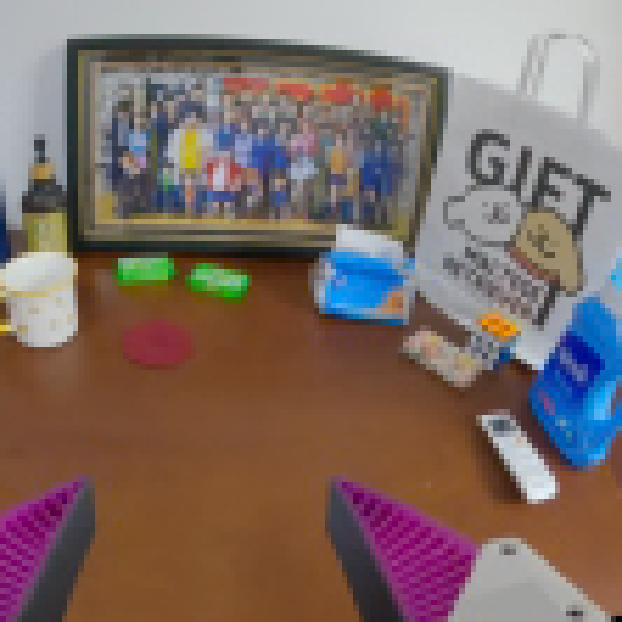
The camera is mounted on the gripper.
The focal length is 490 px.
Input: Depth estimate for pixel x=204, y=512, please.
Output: 40.3 centimetres
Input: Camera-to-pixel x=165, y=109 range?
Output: 66.7 centimetres
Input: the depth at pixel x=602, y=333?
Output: 48.0 centimetres
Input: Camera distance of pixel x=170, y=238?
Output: 74.0 centimetres
